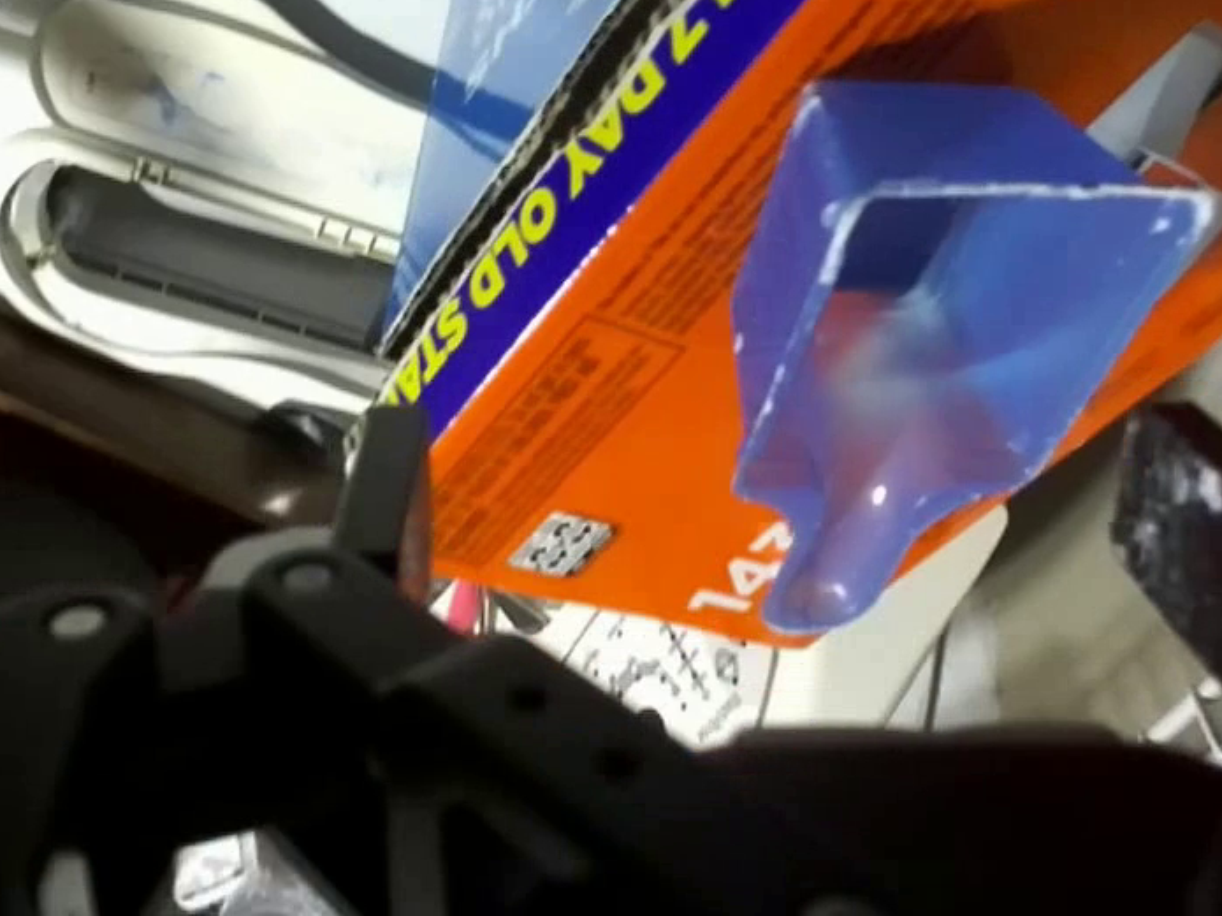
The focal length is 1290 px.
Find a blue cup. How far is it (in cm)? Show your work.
Pixel: (939, 319)
Endpoints: (767, 624), (1044, 102)
Span in the image = √((1044 − 767)² + (624 − 102)²) = 591 px
Physical span ≈ 11.8 cm
Distance = focal length × physical span ÷ span in the image = 1290 × 11.8 ÷ 591 = 25.8 cm
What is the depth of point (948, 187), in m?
0.197
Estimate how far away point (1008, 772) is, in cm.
9.3
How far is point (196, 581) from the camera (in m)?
0.702
